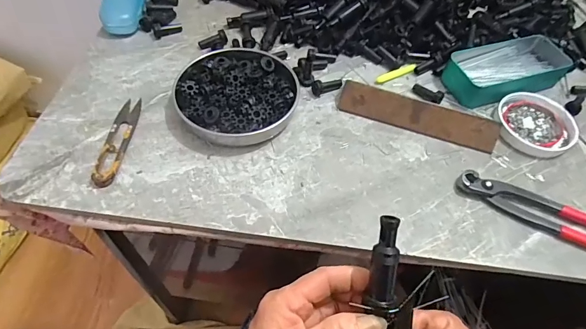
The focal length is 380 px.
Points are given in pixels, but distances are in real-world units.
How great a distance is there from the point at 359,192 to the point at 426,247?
0.271 feet

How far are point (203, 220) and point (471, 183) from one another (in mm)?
275

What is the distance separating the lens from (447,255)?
354 mm

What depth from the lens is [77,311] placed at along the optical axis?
1051mm

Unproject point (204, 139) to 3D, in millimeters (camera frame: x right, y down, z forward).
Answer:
(-98, -28, 420)

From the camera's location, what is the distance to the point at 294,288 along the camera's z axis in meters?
0.262

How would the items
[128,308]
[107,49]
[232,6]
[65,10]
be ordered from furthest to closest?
1. [128,308]
2. [65,10]
3. [232,6]
4. [107,49]

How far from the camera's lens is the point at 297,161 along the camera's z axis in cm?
40.9

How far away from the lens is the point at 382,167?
41.1cm

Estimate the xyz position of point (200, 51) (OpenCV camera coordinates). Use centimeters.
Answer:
(-12.5, -15.3, 50.8)

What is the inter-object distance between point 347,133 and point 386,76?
113 mm

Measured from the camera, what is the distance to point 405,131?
441mm

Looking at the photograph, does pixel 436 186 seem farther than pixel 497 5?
No

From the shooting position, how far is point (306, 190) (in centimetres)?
38.8

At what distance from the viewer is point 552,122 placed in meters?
0.451

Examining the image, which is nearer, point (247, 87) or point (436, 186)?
point (436, 186)

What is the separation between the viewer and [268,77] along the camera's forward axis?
45.9cm

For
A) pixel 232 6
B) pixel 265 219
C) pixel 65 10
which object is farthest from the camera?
pixel 65 10

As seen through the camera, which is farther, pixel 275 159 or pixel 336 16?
pixel 336 16

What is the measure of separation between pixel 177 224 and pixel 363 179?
0.637 ft

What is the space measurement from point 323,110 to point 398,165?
0.365 feet

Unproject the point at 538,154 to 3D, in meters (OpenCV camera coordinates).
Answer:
(0.280, -0.012, 0.431)

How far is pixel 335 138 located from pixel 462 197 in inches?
5.85
